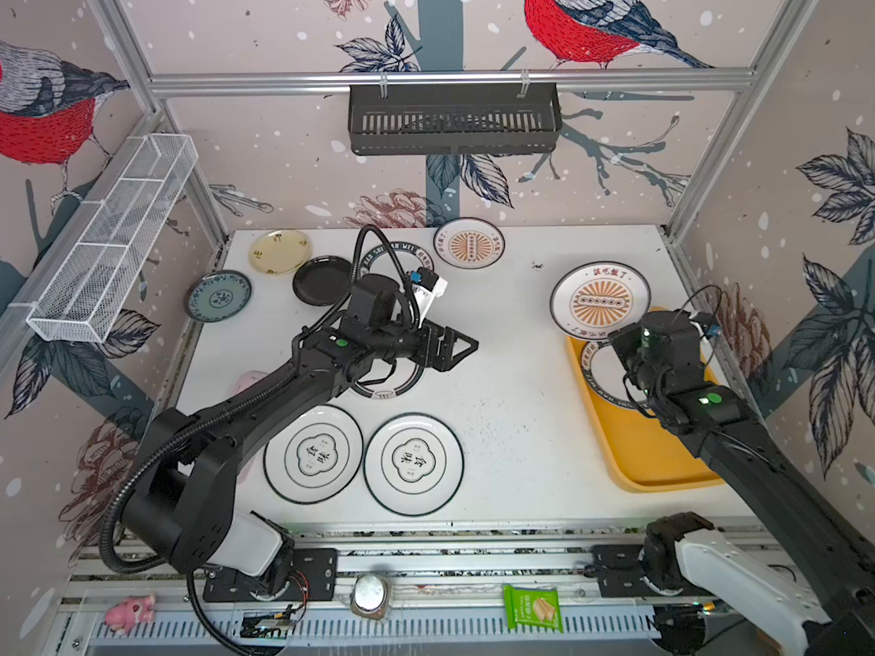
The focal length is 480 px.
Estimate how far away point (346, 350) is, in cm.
62.6
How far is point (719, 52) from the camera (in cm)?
91.6
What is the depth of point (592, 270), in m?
0.929
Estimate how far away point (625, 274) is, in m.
0.896
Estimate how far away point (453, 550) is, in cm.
77.9
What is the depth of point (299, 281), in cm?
110.7
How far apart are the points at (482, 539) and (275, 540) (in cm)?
35.7
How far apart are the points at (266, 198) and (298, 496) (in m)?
0.711
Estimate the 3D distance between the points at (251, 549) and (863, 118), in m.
1.050
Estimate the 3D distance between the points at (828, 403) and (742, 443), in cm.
42.5
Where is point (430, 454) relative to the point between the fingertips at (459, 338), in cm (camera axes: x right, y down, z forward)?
-4.9, 21.8, 5.5
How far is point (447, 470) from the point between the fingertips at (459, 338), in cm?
24.3
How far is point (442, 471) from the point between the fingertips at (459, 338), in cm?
24.3
